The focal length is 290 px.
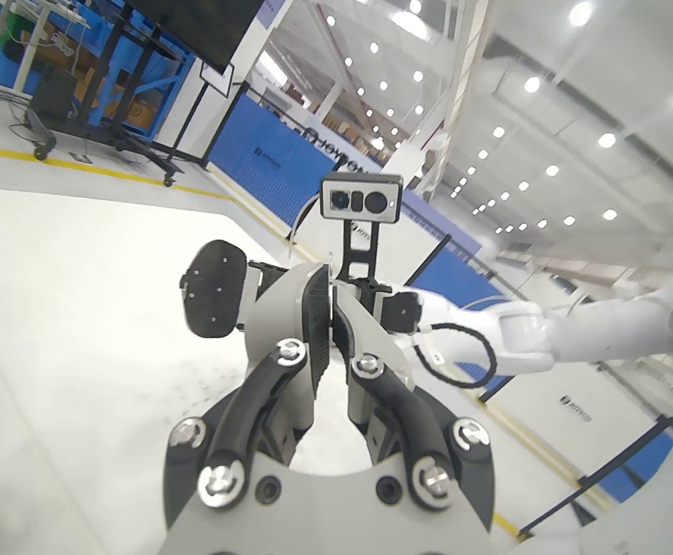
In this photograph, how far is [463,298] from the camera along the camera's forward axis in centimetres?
328.7

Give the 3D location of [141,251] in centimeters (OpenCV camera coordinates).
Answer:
(-31.4, -4.2, 45.3)

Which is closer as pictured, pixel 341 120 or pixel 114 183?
pixel 114 183

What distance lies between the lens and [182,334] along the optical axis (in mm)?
372

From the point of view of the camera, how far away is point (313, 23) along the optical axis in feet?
16.445

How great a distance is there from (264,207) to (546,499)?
13.982 ft

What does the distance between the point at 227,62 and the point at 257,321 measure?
3437mm

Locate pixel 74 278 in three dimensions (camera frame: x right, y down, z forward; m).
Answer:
(-0.313, 0.000, 0.326)

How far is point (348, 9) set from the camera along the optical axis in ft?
14.563

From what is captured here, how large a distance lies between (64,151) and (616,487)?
593.0 cm

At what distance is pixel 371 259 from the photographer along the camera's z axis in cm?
27.5

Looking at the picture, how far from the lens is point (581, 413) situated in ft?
10.007

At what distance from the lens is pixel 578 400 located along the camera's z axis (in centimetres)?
304.5

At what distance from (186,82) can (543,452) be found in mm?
5674

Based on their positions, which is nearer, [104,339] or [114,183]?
[104,339]

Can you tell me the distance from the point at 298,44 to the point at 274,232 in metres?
4.190

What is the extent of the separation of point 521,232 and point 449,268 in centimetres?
383.0

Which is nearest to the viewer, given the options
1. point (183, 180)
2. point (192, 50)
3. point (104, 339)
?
point (104, 339)

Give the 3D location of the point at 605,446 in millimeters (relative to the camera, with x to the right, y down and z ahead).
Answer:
(3124, 1944, 3015)

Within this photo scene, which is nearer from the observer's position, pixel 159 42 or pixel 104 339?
pixel 104 339

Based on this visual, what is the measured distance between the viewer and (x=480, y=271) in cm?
328.6

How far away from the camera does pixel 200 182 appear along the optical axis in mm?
3373

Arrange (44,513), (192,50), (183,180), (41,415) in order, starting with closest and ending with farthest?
1. (44,513)
2. (41,415)
3. (192,50)
4. (183,180)
